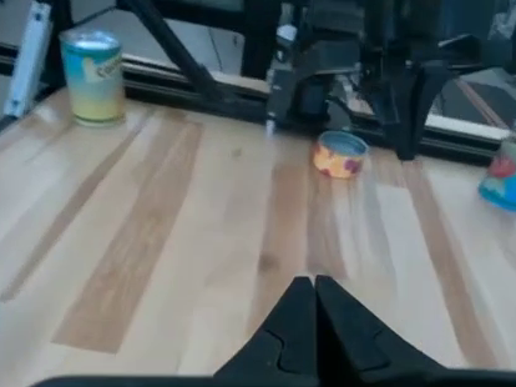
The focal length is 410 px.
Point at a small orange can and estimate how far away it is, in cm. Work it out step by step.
Position in the image: (339, 155)
Endpoints: (314, 146), (363, 162)
Size in the image = √((363 − 314)² + (162 − 146)²) = 52 px
Actual size ≈ 6.4 cm
Distance from the camera = focal length × actual size ÷ size in the image = 410 × 6.4 ÷ 52 = 50.5 cm
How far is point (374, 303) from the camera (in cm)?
35.7
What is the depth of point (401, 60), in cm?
32.4
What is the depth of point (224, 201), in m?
0.441
